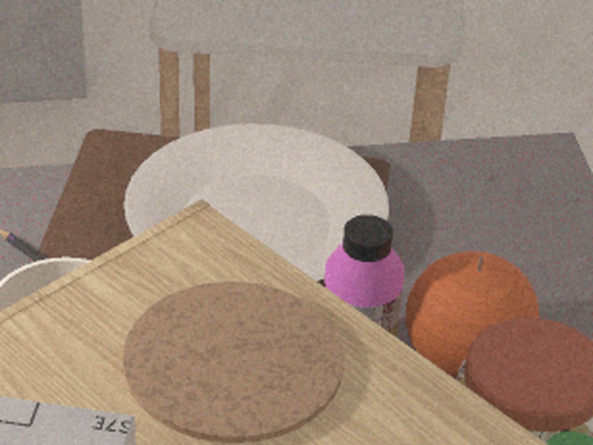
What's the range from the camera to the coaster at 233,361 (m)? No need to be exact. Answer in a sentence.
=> It's about 0.67m away.
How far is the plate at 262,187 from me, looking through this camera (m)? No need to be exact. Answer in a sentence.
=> It's roughly 1.12m from the lens.
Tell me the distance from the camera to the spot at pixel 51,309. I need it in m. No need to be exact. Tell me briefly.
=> Roughly 0.69m from the viewpoint.
